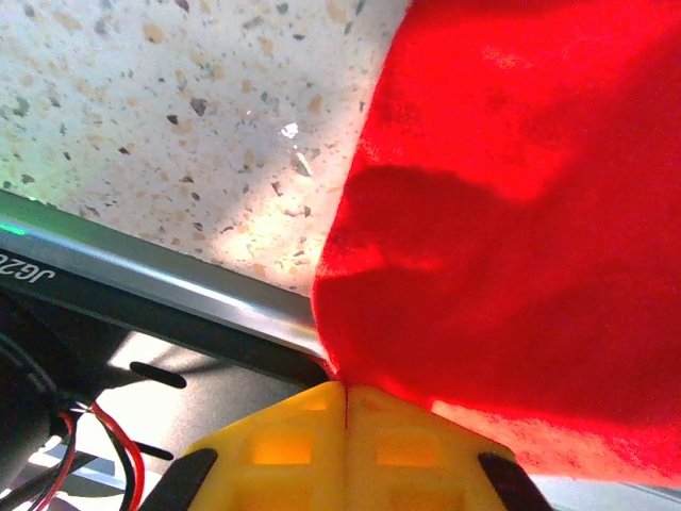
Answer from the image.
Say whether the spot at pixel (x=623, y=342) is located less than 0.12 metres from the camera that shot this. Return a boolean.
True
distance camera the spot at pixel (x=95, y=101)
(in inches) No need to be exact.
3 inches.
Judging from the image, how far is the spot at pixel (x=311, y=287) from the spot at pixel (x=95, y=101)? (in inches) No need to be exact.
2 inches.
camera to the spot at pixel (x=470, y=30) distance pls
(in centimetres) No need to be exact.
7 centimetres.
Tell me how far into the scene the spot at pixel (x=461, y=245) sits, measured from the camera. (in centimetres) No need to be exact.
9 centimetres.
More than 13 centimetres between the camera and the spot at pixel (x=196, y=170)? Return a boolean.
False
